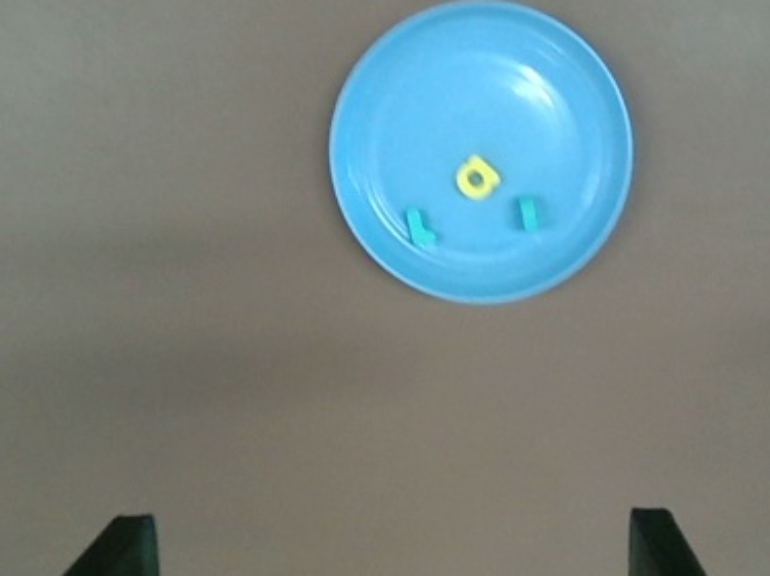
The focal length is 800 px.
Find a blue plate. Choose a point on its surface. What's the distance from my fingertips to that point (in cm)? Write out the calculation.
Where the fingertips would meet: pixel (399, 530), depth: about 16.4 cm
Blue plate: pixel (480, 122), depth: about 53.5 cm
Forward = object depth - fingertip depth = 53.5 - 16.4 = 37.1 cm
Right of the fingertips: about 3.1 cm
Down from the fingertips: about -13.4 cm
Distance = sqrt(forward^2 + right^2 + down^2) = sqrt(37.1^2 + 3.1^2 + (-13.4)^2) = 39.6 cm
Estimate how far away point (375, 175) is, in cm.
53.7
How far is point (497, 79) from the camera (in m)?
0.53
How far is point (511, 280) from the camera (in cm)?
54.2
